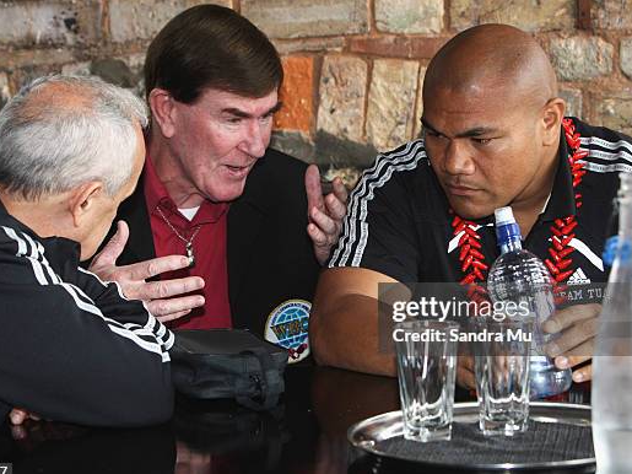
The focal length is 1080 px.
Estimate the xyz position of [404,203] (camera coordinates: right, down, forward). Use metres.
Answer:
(0.21, -0.08, 2.62)

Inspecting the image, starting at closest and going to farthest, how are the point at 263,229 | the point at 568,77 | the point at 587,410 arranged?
the point at 587,410, the point at 263,229, the point at 568,77

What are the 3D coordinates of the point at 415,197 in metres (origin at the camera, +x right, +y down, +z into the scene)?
(0.24, -0.10, 2.63)

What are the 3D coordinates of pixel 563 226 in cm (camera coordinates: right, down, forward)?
(58, -2, 254)

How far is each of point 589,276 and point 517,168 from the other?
307mm

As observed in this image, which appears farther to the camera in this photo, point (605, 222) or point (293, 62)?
point (293, 62)

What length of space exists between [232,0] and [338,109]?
0.53 m

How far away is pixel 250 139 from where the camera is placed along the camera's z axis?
2.92 m

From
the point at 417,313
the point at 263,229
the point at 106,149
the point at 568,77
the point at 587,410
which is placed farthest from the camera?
the point at 568,77

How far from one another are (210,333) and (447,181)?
70 centimetres

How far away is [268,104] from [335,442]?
5.07 ft

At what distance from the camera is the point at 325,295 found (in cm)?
238

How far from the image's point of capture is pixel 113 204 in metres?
2.03

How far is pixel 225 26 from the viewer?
292 centimetres

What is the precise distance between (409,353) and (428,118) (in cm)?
109

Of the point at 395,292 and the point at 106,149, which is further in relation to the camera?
the point at 395,292

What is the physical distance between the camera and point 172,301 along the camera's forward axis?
232 centimetres

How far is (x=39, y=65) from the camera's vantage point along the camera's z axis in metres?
3.85

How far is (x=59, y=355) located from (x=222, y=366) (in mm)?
285

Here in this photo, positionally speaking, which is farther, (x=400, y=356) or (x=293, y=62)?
(x=293, y=62)

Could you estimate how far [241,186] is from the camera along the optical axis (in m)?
2.95

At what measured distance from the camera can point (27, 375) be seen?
1.63 meters

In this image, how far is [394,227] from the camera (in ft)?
8.51
